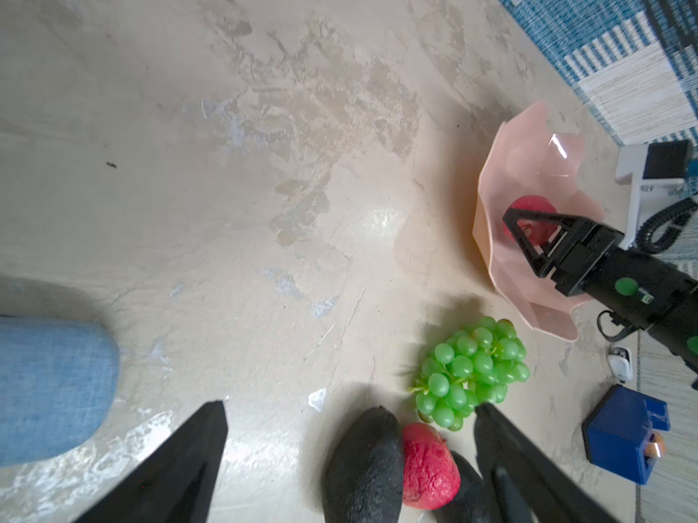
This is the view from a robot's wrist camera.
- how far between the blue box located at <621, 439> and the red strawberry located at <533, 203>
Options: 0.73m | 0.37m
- 0.37m
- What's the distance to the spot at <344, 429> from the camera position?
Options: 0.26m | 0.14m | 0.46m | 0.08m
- 0.26m
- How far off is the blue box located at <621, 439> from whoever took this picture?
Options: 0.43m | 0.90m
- 0.43m
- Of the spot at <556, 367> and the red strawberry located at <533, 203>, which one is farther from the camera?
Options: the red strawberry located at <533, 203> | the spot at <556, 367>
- the spot at <556, 367>
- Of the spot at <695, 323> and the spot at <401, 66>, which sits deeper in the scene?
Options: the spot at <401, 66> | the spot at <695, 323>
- the spot at <401, 66>
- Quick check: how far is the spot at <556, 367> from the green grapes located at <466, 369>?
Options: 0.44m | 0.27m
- 0.27m
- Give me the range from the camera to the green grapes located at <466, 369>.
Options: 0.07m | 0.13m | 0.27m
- 0.27m
